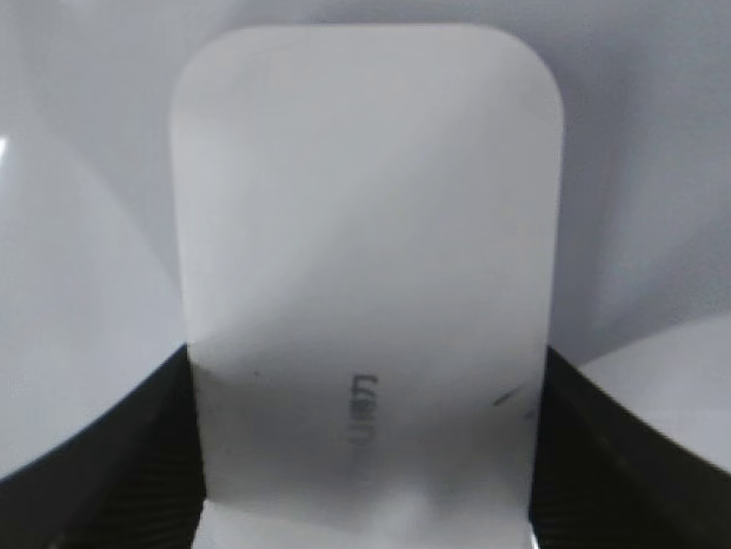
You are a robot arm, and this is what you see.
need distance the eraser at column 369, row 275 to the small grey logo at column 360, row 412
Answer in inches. About 1.0 inches.
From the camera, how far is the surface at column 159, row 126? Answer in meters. About 0.131 meters.
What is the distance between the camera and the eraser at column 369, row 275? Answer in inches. About 3.7 inches.
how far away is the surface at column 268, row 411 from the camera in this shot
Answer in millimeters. About 103 millimeters.
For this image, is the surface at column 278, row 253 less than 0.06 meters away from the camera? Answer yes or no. No.
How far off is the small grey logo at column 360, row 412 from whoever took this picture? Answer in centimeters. About 10.2 centimeters.
